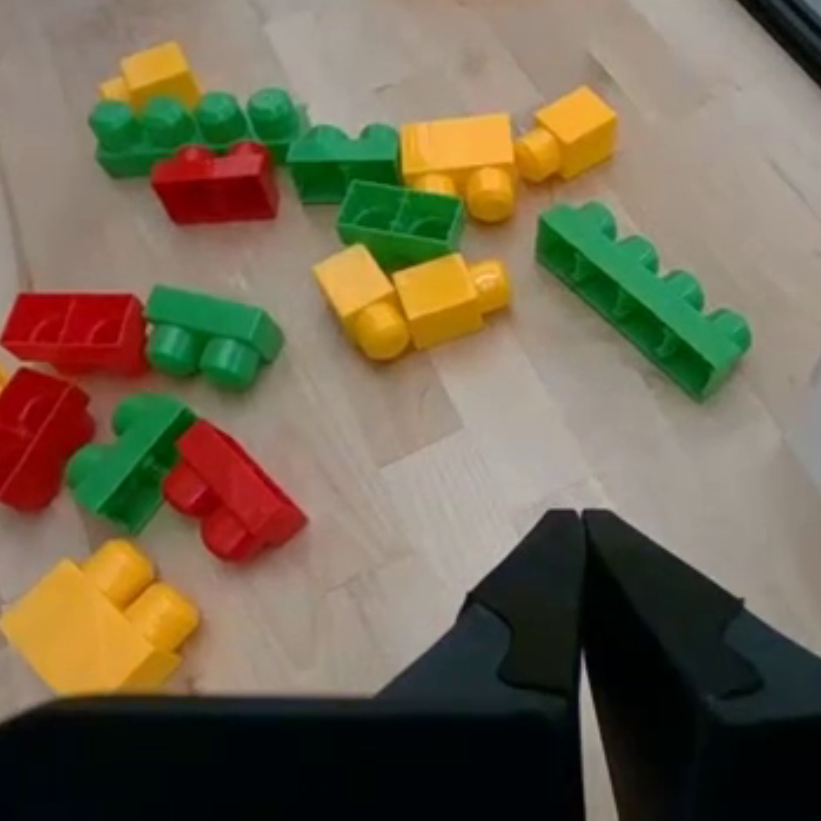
**Question:** To pan the camera from the yellow block at pixel (97, 629) toward the red block at pixel (222, 490), which way should it turn, right or left?
**Answer:** right

**Question:** Which direction should the yellow block at pixel (97, 629) be nudged, left or right, to bring it sideways toward the red block at pixel (222, 490) in the picture?
**Answer:** right

